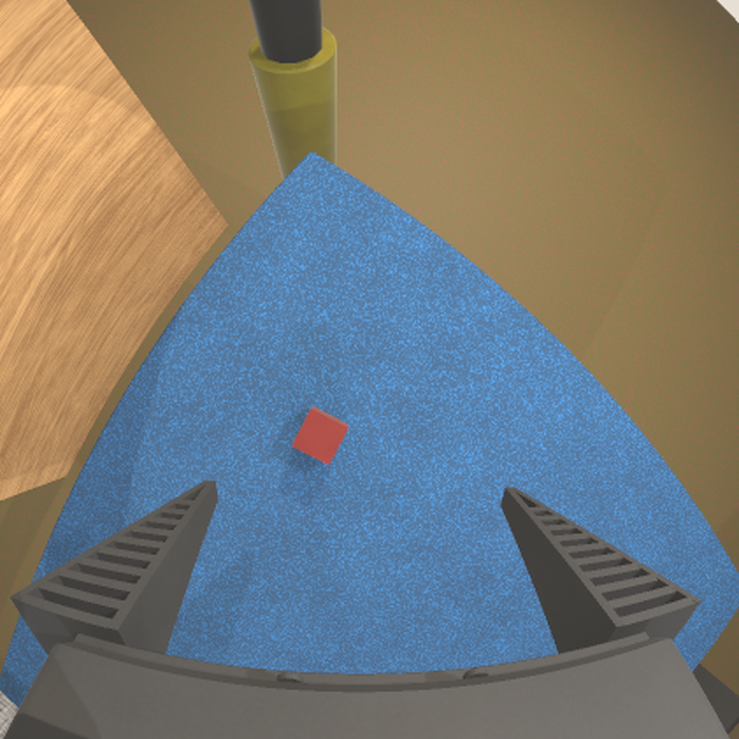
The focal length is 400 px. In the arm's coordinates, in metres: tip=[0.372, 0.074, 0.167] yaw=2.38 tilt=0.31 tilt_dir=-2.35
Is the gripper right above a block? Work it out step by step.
Block: pixel (320, 436)
Spot straight below the gripper: (348, 432)
Error right in the image: about -0.022 m
Error up in the image: about 0.001 m
Image right, in the arm's axes = (cos(yaw), sin(yaw)) = (cos(2.38), sin(2.38)) = (-0.724, 0.690)
Image up, in the arm's axes = (-sin(yaw), cos(yaw)) = (-0.690, -0.724)
Move = error right * image right + error up * image up = -0.022 * (-0.724, 0.690) + 0.001 * (-0.690, -0.724) = (0.015, -0.016) m
Target = tip + move = (0.372, 0.074) + (0.015, -0.016) = (0.387, 0.058) m
Length of the move = sqrt(0.015^2 + (-0.016)^2) = 0.022 m
Lined up (within 0.02 m)? 0.022 >= 0.02, so no
